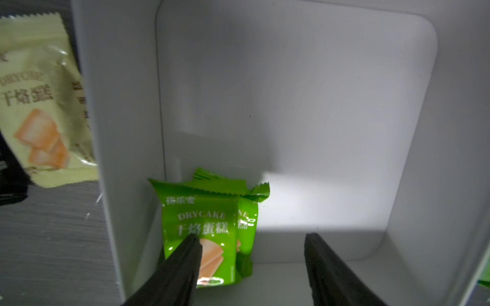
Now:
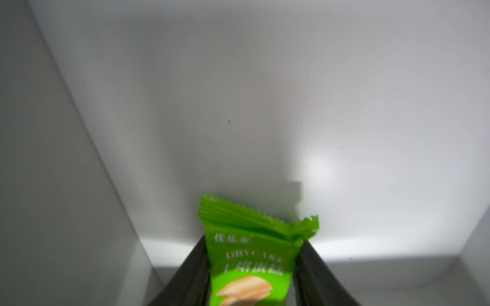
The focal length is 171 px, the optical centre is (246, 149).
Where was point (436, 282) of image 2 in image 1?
[374, 256]
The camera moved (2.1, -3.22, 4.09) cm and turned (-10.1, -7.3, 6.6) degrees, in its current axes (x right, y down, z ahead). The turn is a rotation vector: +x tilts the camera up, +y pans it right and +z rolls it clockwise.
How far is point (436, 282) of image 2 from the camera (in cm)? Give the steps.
Match in image 1: (374, 256)
Lens distortion: small, but non-square pixels can throw off triangulation
Depth: about 11.2 cm
